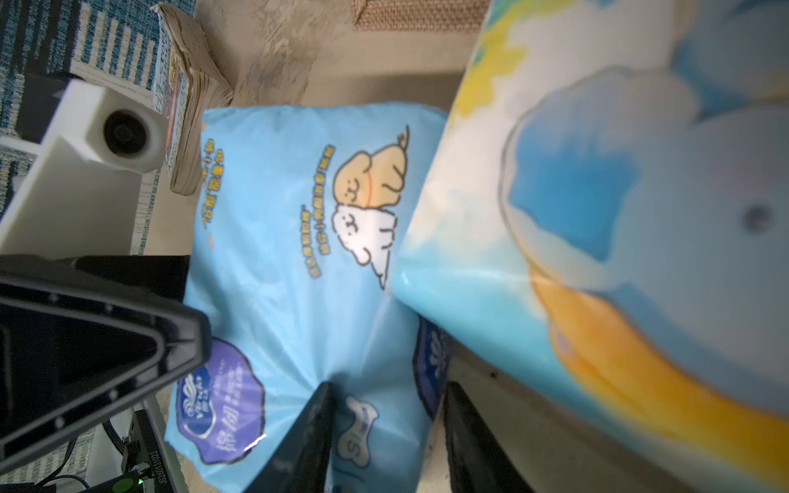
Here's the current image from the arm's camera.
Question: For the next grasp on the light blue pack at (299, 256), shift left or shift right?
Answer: left

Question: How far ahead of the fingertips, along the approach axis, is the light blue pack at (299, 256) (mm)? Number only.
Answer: 17

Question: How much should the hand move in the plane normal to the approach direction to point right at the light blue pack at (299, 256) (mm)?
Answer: left by 30, up by 44

